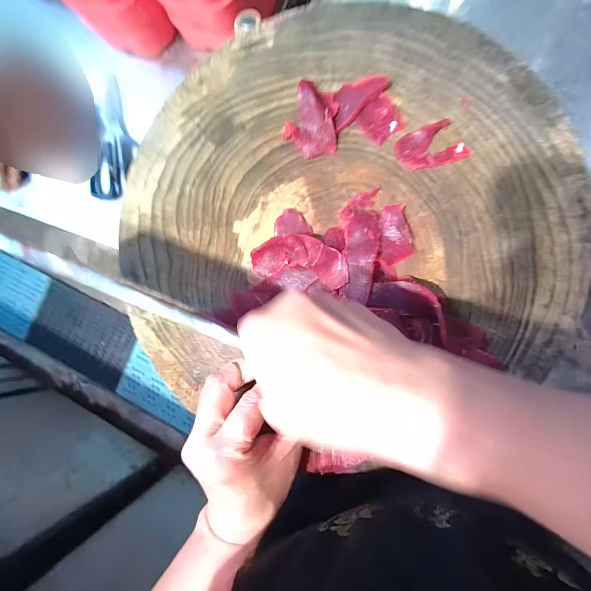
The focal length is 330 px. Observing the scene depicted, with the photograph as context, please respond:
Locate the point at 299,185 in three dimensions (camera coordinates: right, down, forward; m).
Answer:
(0.005, -0.099, 0.295)

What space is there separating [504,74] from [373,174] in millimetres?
133

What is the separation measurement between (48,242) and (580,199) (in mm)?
1655

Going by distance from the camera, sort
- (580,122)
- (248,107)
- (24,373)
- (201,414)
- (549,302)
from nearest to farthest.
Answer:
(201,414) < (549,302) < (248,107) < (580,122) < (24,373)

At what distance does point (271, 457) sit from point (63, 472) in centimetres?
87.8

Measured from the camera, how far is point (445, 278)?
271mm

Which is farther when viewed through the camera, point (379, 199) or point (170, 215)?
point (170, 215)

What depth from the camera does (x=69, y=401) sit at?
48.12 inches

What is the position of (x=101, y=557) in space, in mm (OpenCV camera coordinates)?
(-422, 572, 736)

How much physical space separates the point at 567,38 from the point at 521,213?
0.26 meters

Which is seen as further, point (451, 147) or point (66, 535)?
point (66, 535)

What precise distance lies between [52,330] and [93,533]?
0.90 meters

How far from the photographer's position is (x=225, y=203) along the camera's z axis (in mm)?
306

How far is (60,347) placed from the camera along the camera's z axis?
1365 mm

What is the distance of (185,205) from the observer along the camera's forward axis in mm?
312

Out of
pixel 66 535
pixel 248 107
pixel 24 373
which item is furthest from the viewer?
pixel 24 373

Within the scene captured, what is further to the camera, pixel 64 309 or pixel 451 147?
pixel 64 309

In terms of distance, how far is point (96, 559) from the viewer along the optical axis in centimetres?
72.6

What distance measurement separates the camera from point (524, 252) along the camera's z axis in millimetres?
260

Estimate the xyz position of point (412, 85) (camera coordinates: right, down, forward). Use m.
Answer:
(0.102, -0.182, 0.281)

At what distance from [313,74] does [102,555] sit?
0.99 metres

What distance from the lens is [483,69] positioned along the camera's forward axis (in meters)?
0.27

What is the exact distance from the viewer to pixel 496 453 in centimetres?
12.4
